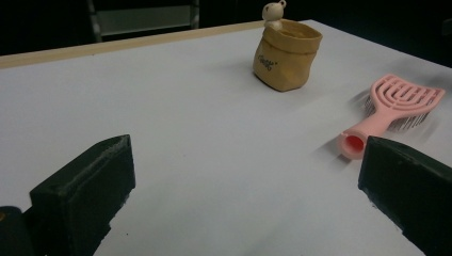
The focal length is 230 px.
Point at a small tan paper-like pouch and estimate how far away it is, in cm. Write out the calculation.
Position in the image: (285, 57)
Edges: (262, 39), (314, 56)
Size in pixels = √((314 - 262)² + (56 - 39)²) = 55 px
Actual size ≈ 7.4 cm
Distance = focal length · actual size / size in pixels = 230 · 7.4 / 55 = 30.9 cm
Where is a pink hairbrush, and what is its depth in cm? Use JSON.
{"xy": [392, 106], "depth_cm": 28.3}
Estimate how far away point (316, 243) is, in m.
0.17
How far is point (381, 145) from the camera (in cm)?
7.7
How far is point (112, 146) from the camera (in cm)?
7.5
